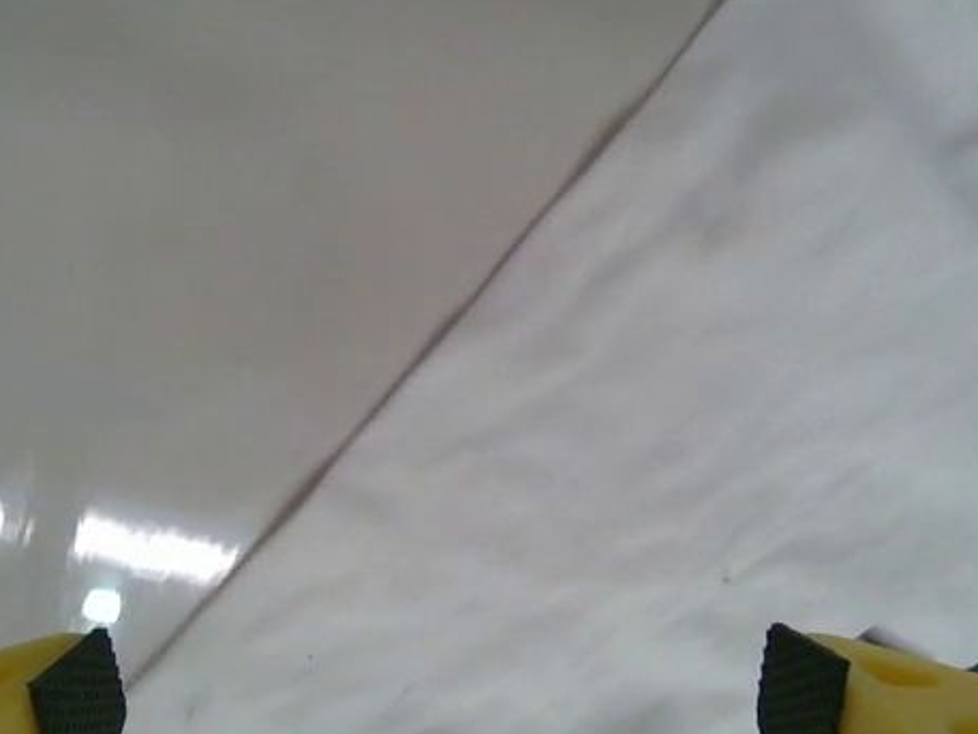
Query: Say how far the tool tip is from the white cloth seen at (782, 375).
[1] 0.168m
[2] 0.262m
[3] 0.410m
Result: 1
